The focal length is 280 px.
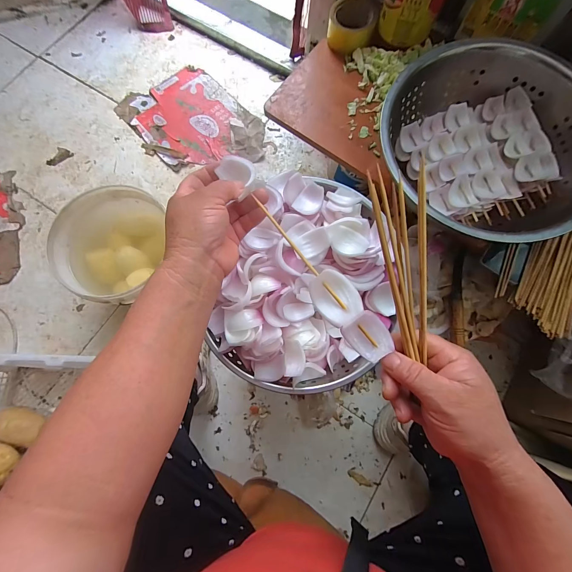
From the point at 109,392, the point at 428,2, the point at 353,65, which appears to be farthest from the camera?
the point at 353,65

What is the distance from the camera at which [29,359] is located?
0.555 meters

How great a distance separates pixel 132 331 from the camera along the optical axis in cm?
22.1

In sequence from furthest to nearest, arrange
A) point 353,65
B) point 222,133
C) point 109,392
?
1. point 222,133
2. point 353,65
3. point 109,392

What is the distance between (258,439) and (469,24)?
38.27 inches

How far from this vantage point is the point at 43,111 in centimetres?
84.1

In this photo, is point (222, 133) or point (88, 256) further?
point (222, 133)

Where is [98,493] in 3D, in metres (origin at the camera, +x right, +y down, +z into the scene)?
(-0.126, 0.139, 0.185)

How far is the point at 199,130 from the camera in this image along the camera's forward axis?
0.858 meters

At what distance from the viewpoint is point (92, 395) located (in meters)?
0.200

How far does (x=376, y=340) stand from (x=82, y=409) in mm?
244

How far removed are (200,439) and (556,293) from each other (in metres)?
0.789

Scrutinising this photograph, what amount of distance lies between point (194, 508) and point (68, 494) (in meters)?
0.175

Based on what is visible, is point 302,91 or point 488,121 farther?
point 302,91

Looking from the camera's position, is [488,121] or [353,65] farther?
[353,65]

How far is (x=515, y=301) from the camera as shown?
50.5 centimetres

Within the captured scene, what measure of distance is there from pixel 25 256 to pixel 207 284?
0.832 meters

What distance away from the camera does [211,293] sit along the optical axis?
25.4 cm

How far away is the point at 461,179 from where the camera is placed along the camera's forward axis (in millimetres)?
486

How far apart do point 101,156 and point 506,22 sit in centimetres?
100.8

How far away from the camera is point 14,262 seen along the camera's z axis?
747 millimetres

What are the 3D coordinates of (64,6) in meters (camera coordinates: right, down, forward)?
(-0.759, -0.954, 0.918)

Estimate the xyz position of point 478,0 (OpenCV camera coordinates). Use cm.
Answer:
(34.0, -50.8, 50.3)
